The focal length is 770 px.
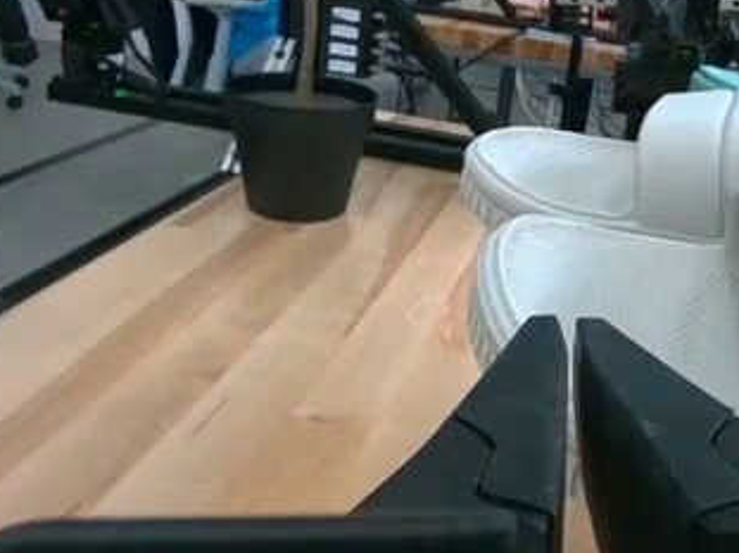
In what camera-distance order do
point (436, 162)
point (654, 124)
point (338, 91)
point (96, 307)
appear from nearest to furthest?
point (654, 124) < point (96, 307) < point (338, 91) < point (436, 162)

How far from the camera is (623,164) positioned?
24.5 cm

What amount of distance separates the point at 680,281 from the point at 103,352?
1.162ft

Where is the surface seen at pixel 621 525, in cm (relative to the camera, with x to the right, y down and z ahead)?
(2.7, 2.7, 8.2)

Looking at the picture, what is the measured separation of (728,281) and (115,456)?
0.968 ft

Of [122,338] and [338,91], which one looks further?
[338,91]

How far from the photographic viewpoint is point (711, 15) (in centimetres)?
49.2

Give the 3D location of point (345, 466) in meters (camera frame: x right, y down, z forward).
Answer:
(-0.009, 0.088, 0.377)

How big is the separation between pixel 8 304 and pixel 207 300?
0.108 meters

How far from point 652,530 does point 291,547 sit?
4.8 centimetres

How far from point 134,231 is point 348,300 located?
0.178 metres

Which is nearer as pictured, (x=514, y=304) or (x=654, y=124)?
(x=514, y=304)

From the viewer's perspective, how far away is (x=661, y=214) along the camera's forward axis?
199mm

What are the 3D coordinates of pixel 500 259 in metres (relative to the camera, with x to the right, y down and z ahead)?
(0.030, -0.004, 0.175)

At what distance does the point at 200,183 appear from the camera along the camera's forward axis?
707 mm

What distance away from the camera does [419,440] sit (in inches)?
15.61

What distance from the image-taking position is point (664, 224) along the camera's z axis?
0.199 meters

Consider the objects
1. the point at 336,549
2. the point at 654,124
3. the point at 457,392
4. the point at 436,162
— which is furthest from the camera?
the point at 436,162

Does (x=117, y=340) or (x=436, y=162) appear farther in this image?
(x=436, y=162)

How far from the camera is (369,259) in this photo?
0.581m

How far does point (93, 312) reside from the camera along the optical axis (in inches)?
19.38

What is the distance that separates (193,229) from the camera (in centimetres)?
60.9

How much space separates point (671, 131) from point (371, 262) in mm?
383
